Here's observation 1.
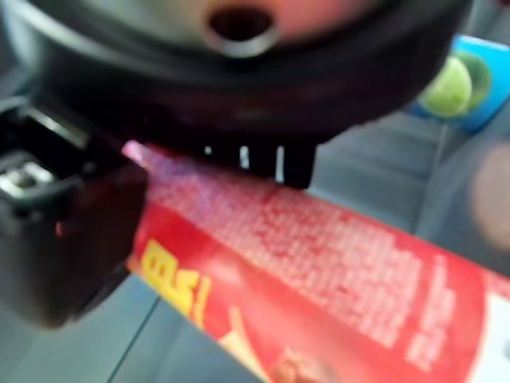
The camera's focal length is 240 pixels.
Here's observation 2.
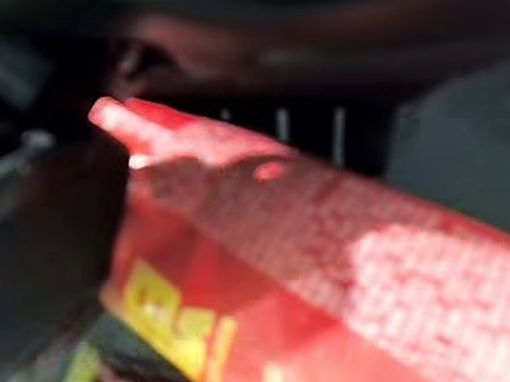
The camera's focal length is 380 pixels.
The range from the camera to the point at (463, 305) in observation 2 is 6 centimetres.
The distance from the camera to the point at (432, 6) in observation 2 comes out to 5 centimetres.
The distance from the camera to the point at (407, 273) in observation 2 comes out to 7 centimetres.
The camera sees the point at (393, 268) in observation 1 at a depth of 6 centimetres.
